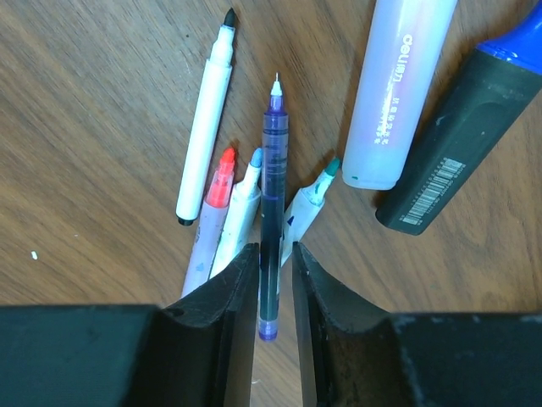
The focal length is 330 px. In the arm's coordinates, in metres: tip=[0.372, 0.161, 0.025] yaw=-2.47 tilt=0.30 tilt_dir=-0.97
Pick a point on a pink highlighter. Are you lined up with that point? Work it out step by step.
Pink highlighter: at (409, 29)
Where the gripper would land: (274, 248)
Offset right in the image: about 0.041 m
Offset up in the image: about 0.087 m
Image right, in the arm's axes = (cos(yaw), sin(yaw)) = (cos(-2.47), sin(-2.47)) = (-0.783, -0.622)
Image up, in the arm's axes = (-sin(yaw), cos(yaw)) = (0.622, -0.783)
Move = offset right * image right + offset up * image up = 0.041 * (-0.783, -0.622) + 0.087 * (0.622, -0.783) = (0.022, -0.094) m
Goal = tip + move = (0.372, 0.161) + (0.022, -0.094) = (0.394, 0.067) m
Distance to move = sqrt(0.022^2 + (-0.094)^2) = 0.097 m
Lined up (within 0.02 m)? 0.097 >= 0.02, so no
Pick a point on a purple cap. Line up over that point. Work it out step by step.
Purple cap: at (268, 328)
Where the gripper would land: (274, 248)
Offset right in the image: about -0.004 m
Offset up in the image: about -0.042 m
Image right, in the arm's axes = (cos(yaw), sin(yaw)) = (cos(-2.47), sin(-2.47)) = (-0.783, -0.622)
Image up, in the arm's axes = (-sin(yaw), cos(yaw)) = (0.622, -0.783)
Move = offset right * image right + offset up * image up = -0.004 * (-0.783, -0.622) + (-0.042) * (0.622, -0.783) = (-0.023, 0.035) m
Goal = tip + move = (0.372, 0.161) + (-0.023, 0.035) = (0.349, 0.196) m
Distance to move = sqrt((-0.023)^2 + 0.035^2) = 0.042 m
Lined up already (within 0.02 m)? 0.042 >= 0.02, so no
